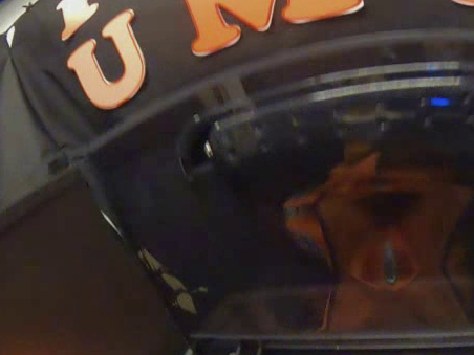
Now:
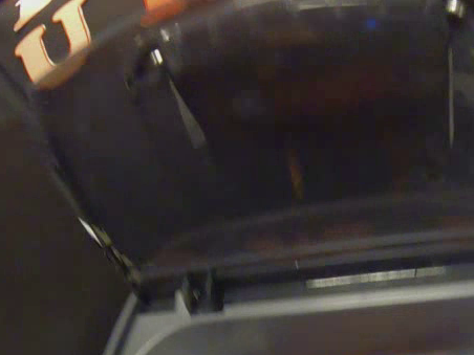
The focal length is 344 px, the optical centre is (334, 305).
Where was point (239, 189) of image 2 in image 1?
[292, 266]
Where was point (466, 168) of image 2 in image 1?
out of view
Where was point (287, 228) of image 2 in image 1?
[334, 304]
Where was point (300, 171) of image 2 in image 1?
[348, 256]
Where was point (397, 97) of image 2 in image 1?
[442, 192]
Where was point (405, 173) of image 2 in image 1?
[445, 263]
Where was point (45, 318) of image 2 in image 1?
out of view
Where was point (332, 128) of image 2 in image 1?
[380, 219]
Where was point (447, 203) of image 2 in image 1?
out of view
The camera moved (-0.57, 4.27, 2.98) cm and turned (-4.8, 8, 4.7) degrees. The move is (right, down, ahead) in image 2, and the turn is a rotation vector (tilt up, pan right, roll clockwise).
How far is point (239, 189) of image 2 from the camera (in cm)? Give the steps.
In image 1: (292, 266)
Lens distortion: too large to triangulate
Estimated depth ≈ 22.7 cm
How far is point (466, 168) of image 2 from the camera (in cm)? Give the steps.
In image 1: out of view, so can't triangulate
Estimated depth ≈ 20.9 cm
